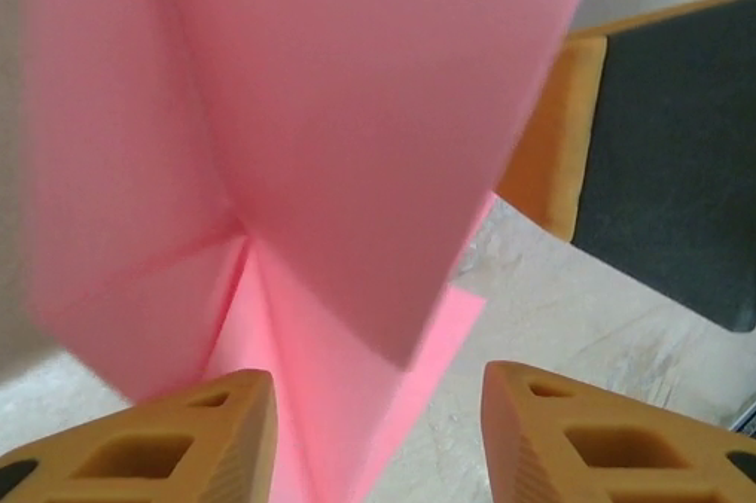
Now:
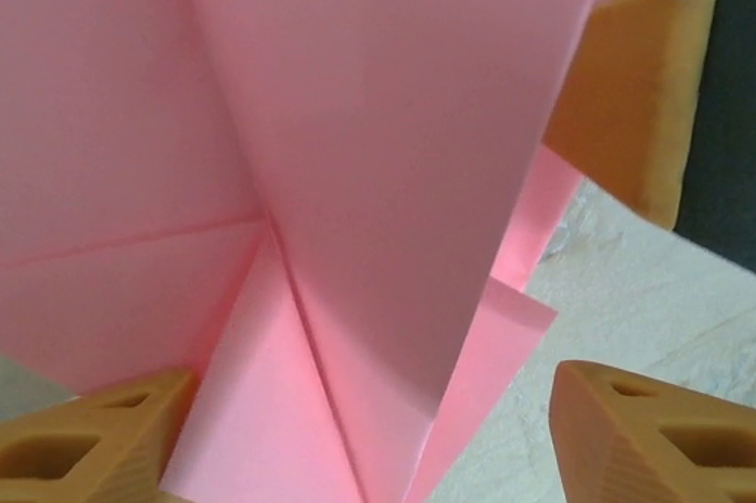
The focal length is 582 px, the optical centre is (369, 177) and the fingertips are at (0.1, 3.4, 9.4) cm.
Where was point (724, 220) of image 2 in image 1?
[608, 233]
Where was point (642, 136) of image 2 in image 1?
[551, 164]
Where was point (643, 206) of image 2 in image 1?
[548, 221]
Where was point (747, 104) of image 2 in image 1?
[630, 142]
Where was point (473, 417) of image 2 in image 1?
[403, 421]
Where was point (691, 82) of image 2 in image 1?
[585, 123]
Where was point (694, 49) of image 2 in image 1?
[588, 97]
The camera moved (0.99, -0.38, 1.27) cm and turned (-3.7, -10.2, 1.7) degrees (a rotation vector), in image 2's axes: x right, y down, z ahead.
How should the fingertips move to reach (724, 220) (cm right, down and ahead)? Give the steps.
Match in image 1: (608, 233)
Lens distortion: small
With the camera's turn undone = (608, 233) rotated by (3.7, 10.2, -1.7) degrees = (740, 189)
Shift in y = 189 - 220 = -31 px
Pixels from centre = 189 - 177 = 12 px
Depth = (focal length × move down - pixels from centre × move ahead) / shift = (582 × (-0.38) - 12 × 1.27) / (-31) = (-221.16 - 15.24) / (-31) = -236.4 / (-31) = 7.6 cm
Right of the camera = (x - centre x) × depth / focal length = (724 - 369) × 7.6 / 582 = 4.6 cm
Down from the camera = (y - centre y) × depth / focal length = (220 - 177) × 7.6 / 582 = 0.6 cm
From the fingertips = (right, down, depth) - fingertips = (4.6, 0.6, 7.6) - (0.1, 3.4, 9.4) = (4.5, -2.8, -1.8) cm
Between the fingers? no
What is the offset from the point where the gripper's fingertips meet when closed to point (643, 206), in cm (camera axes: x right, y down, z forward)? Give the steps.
Match in image 1: (548, 221)
Lens distortion: small
With the camera's turn undone = (548, 221) rotated by (3.7, 10.2, -1.7) degrees = (669, 178)
Shift in y = 178 - 206 = -28 px
Pixels from centre = 178 - 177 = 1 px
Depth = (focal length × move down - pixels from centre × move ahead) / shift = (582 × (-0.38) - 1 × 1.27) / (-28) = (-221.16 - 1.27) / (-28) = -222.43 / (-28) = 7.9 cm
Right of the camera = (x - centre x) × depth / focal length = (643 - 369) × 7.9 / 582 = 3.7 cm
Down from the camera = (y - centre y) × depth / focal length = (206 - 177) × 7.9 / 582 = 0.4 cm
From the fingertips = (right, down, depth) - fingertips = (3.7, 0.4, 7.9) - (0.1, 3.4, 9.4) = (3.6, -3.0, -1.5) cm
Between the fingers? no
